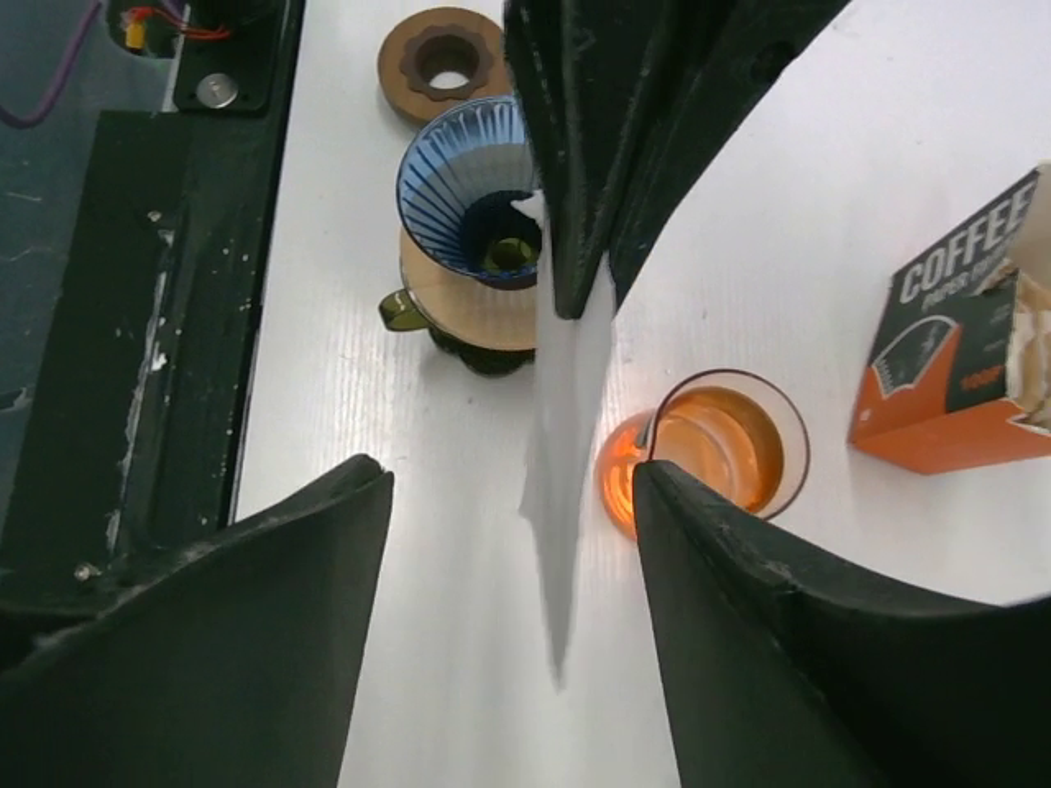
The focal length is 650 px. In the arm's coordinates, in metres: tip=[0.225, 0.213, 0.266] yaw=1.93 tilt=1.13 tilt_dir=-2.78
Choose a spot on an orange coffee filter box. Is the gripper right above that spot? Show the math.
Orange coffee filter box: at (954, 398)
Spot straight below the gripper: (516, 527)
Error right in the picture ≈ 0.223 m
Error up in the picture ≈ 0.059 m
Picture right, in the arm's axes = (cos(yaw), sin(yaw)) = (cos(1.93), sin(1.93)) = (-0.352, 0.936)
Picture up, in the arm's axes = (-sin(yaw), cos(yaw)) = (-0.936, -0.352)
Move = error right × picture right + error up × picture up = 0.223 × (-0.352, 0.936) + 0.059 × (-0.936, -0.352) = (-0.134, 0.188) m
Target = tip + move = (0.225, 0.213) + (-0.134, 0.188) = (0.091, 0.401) m
Distance to move = √((-0.134)² + 0.188²) = 0.231 m
Lined up (within 0.02 m)? 0.231 ≥ 0.02, so no
